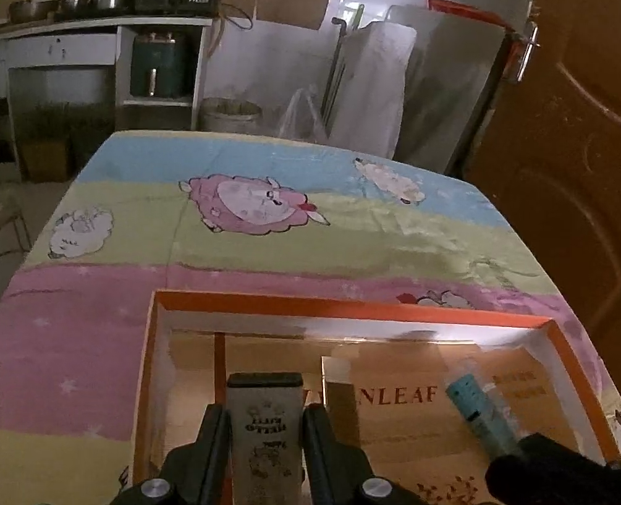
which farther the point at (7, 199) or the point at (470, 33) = point at (470, 33)
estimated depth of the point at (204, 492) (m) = 0.069
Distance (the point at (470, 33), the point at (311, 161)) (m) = 1.101
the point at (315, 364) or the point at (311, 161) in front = point at (315, 364)
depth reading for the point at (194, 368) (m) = 0.188
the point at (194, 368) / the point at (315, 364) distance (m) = 0.068
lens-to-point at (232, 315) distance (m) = 0.205
